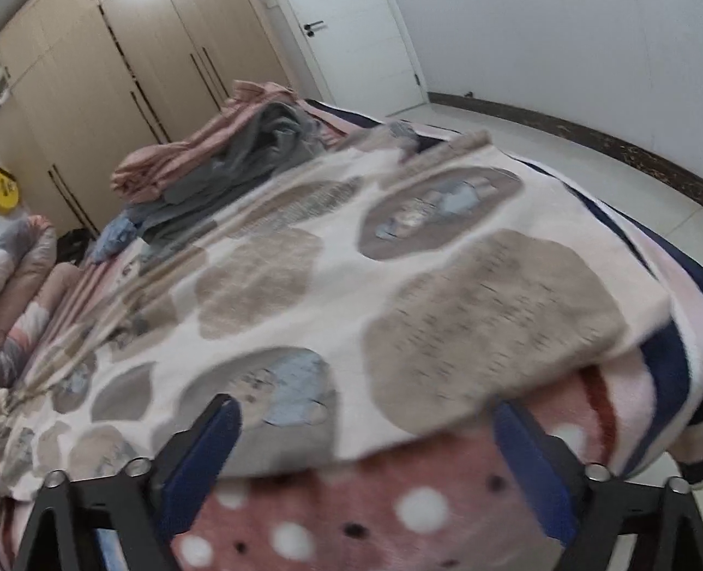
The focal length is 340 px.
From this vantage point, how far off is pixel (307, 26)? -> 199.5 cm
Guess how far pixel (308, 398) is from the lens. -> 14.5 cm
Is pixel (83, 320) more remote from the camera than pixel (90, 210)? -> No
How much distance separates the camera from pixel (422, 367)? -> 12.9 cm
Depth estimate for pixel (442, 402), please. -> 11.7 cm
Looking at this photo, what's the depth of pixel (400, 380)? -> 13.1 cm
